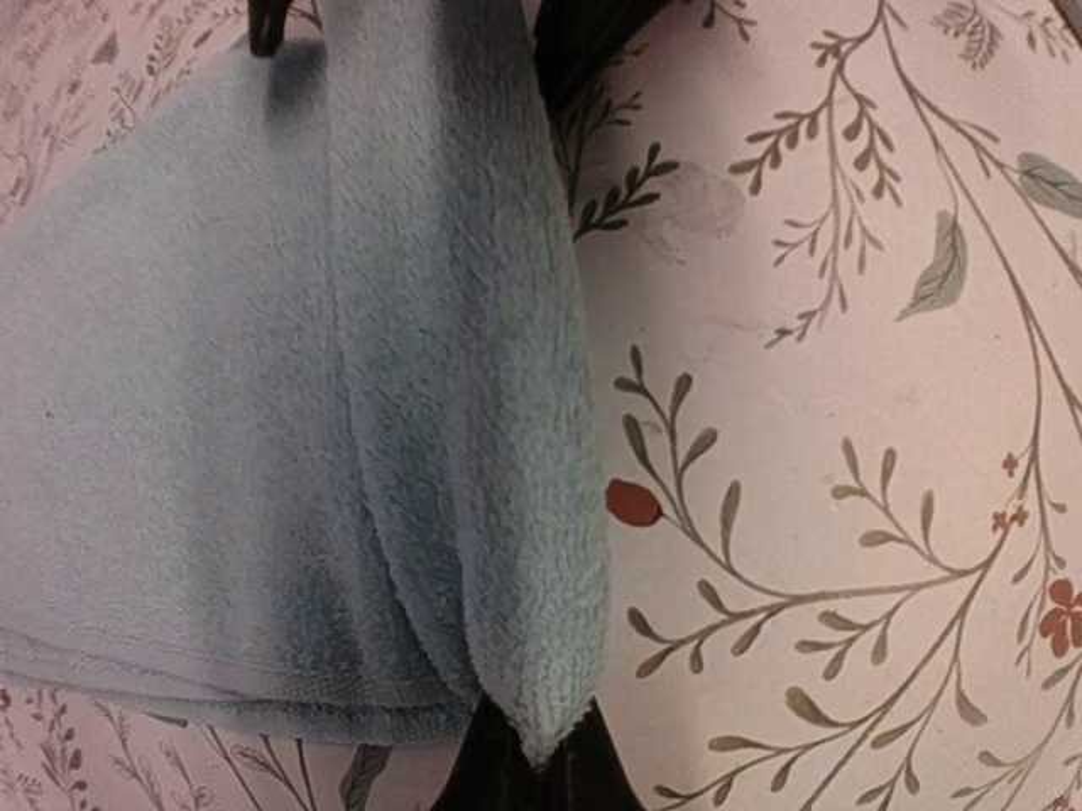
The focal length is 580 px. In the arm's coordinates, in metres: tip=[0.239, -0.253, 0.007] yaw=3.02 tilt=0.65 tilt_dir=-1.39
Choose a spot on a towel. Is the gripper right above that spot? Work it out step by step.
Towel: at (301, 502)
Going straight down, the gripper lands at: (545, 678)
Offset right in the image ≈ -0.046 m
Offset up in the image ≈ 0.033 m
Image right, in the arm's axes = (cos(yaw), sin(yaw)) = (cos(3.02), sin(3.02)) = (-0.993, 0.121)
Image up, in the arm's axes = (-sin(yaw), cos(yaw)) = (-0.121, -0.993)
Move = offset right × image right + offset up × image up = -0.046 × (-0.993, 0.121) + 0.033 × (-0.121, -0.993) = (0.042, -0.038) m
New position = tip + move = (0.239, -0.253) + (0.042, -0.038) = (0.281, -0.291) m
Length of the move = √(0.042² + (-0.038)²) = 0.057 m
Lined up (within 0.02 m)? 0.057 ≥ 0.02, so no
